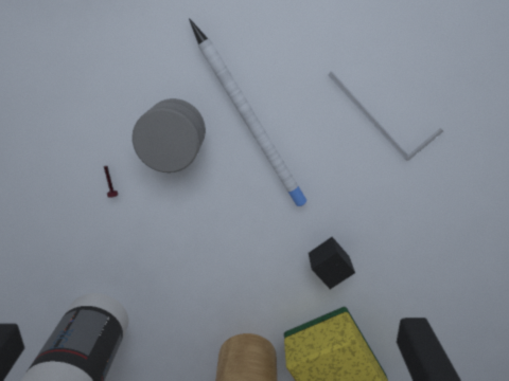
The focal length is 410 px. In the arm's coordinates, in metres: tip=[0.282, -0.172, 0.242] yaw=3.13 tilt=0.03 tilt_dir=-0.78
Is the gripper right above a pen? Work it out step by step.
Pen: at (247, 114)
Going straight down, the gripper lands at: (243, 130)
Offset right in the image ≈ 0.003 m
Offset up in the image ≈ 0.012 m
Image right, in the arm's axes = (cos(yaw), sin(yaw)) = (cos(3.13), sin(3.13)) = (-1.000, 0.012)
Image up, in the arm's axes = (-sin(yaw), cos(yaw)) = (-0.012, -1.000)
Move = offset right × image right + offset up × image up = 0.003 × (-1.000, 0.012) + 0.012 × (-0.012, -1.000) = (-0.003, -0.012) m
Goal = tip + move = (0.282, -0.172) + (-0.003, -0.012) = (0.279, -0.184) m
Length of the move = √((-0.003)² + (-0.012)²) = 0.012 m
Lined up (within 0.02 m)? 0.012 < 0.02, so yes
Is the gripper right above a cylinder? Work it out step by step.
Cylinder: at (169, 135)
Going straight down, the gripper lands at: (243, 130)
Offset right in the image ≈ -0.041 m
Offset up in the image ≈ 0.005 m
Image right, in the arm's axes = (cos(yaw), sin(yaw)) = (cos(3.13), sin(3.13)) = (-1.000, 0.012)
Image up, in the arm's axes = (-sin(yaw), cos(yaw)) = (-0.012, -1.000)
Move = offset right × image right + offset up × image up = -0.041 × (-1.000, 0.012) + 0.005 × (-0.012, -1.000) = (0.041, -0.005) m
Goal = tip + move = (0.282, -0.172) + (0.041, -0.005) = (0.323, -0.177) m
Length of the move = √(0.041² + (-0.005)²) = 0.041 m
Lined up (within 0.02 m)? 0.041 ≥ 0.02, so no
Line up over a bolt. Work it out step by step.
Bolt: at (109, 183)
Going straight down, the gripper lands at: (243, 130)
Offset right in the image ≈ -0.091 m
Offset up in the image ≈ -0.036 m
Image right, in the arm's axes = (cos(yaw), sin(yaw)) = (cos(3.13), sin(3.13)) = (-1.000, 0.012)
Image up, in the arm's axes = (-sin(yaw), cos(yaw)) = (-0.012, -1.000)
Move = offset right × image right + offset up × image up = -0.091 × (-1.000, 0.012) + (-0.036) × (-0.012, -1.000) = (0.091, 0.035) m
Goal = tip + move = (0.282, -0.172) + (0.091, 0.035) = (0.373, -0.137) m
Length of the move = √(0.091² + 0.035²) = 0.097 m
Lined up before moving (within 0.02 m)? 0.097 ≥ 0.02, so no
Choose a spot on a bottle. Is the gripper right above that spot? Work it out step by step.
Bottle: at (82, 342)
Going straight down, the gripper lands at: (243, 130)
Offset right in the image ≈ -0.106 m
Offset up in the image ≈ -0.131 m
Image right, in the arm's axes = (cos(yaw), sin(yaw)) = (cos(3.13), sin(3.13)) = (-1.000, 0.012)
Image up, in the arm's axes = (-sin(yaw), cos(yaw)) = (-0.012, -1.000)
Move = offset right × image right + offset up × image up = -0.106 × (-1.000, 0.012) + (-0.131) × (-0.012, -1.000) = (0.108, 0.130) m
Goal = tip + move = (0.282, -0.172) + (0.108, 0.130) = (0.390, -0.042) m
Length of the move = √(0.108² + 0.130²) = 0.169 m
Lined up (within 0.02 m)? 0.169 ≥ 0.02, so no
